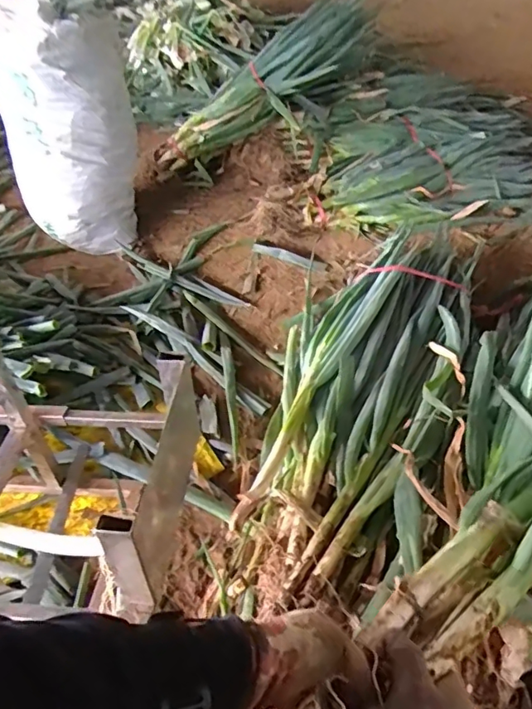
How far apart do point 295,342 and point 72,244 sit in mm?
801

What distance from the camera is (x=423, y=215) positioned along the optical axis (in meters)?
1.58

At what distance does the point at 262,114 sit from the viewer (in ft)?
6.20

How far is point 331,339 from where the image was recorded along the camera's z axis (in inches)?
43.03

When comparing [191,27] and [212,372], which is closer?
[212,372]

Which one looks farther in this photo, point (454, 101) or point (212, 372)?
point (454, 101)

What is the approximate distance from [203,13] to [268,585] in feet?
8.46

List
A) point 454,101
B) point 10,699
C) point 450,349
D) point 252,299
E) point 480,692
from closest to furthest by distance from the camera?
point 10,699 → point 480,692 → point 450,349 → point 252,299 → point 454,101

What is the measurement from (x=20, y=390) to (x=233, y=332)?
494 mm

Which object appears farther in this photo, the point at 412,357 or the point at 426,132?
the point at 426,132

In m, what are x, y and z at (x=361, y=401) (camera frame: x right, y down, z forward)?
(0.177, 0.087, 0.977)

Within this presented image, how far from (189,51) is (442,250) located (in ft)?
5.74

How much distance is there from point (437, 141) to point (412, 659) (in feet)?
5.58

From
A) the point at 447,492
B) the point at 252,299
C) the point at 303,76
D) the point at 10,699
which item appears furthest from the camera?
the point at 303,76

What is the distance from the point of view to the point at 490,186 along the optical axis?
1633 mm

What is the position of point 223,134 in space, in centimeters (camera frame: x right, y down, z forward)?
(-15.6, -80.2, 193.0)

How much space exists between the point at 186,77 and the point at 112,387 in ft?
6.04

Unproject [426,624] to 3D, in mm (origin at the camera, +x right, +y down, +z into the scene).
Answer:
(151, 253, 499)

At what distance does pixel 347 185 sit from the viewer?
1639 millimetres

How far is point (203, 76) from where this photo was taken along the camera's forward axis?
8.052ft

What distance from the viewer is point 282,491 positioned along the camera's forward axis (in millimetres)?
917

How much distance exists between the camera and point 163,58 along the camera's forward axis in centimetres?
253.6

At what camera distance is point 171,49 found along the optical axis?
98.64 inches
